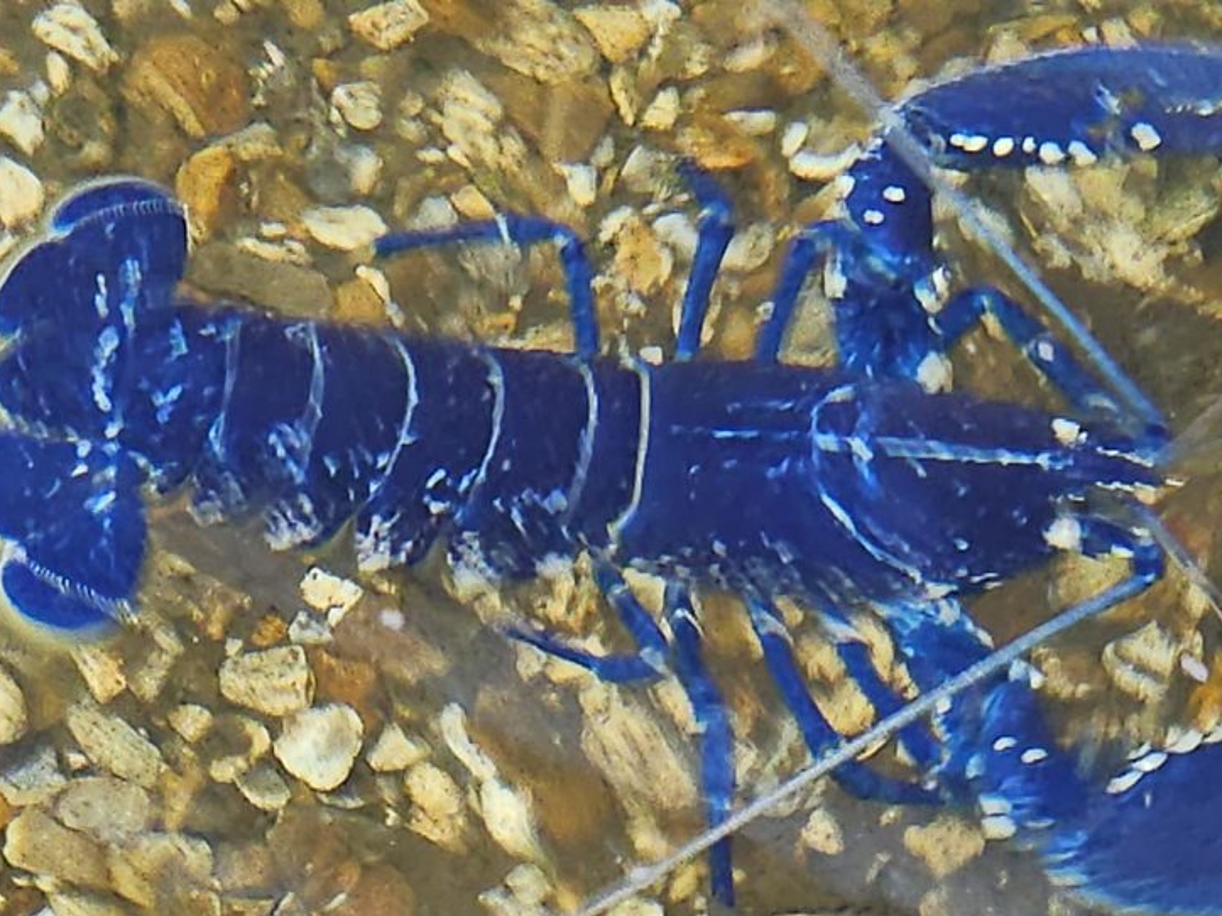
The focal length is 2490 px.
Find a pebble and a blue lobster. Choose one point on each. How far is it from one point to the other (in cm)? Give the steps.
Pebble: pixel (190, 83), depth: about 60.5 cm
Blue lobster: pixel (715, 484), depth: about 59.7 cm
Offset across the image: about 16.0 cm
Depth offset = 60.5 - 59.7 = 0.8 cm
Total distance = sqrt(offset across the image^2 + depth offset^2) = sqrt(16.0^2 + 0.8^2) = 16.0 cm
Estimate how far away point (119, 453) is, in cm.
57.6
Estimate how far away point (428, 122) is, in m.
0.617
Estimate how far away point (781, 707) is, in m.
0.601
